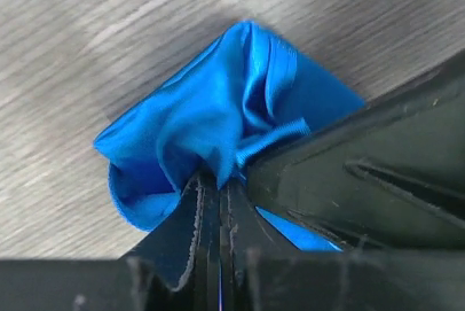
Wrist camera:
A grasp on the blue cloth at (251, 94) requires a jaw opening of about 37 mm.
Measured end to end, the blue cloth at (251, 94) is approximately 76 mm.
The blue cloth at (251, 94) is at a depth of 140 mm.
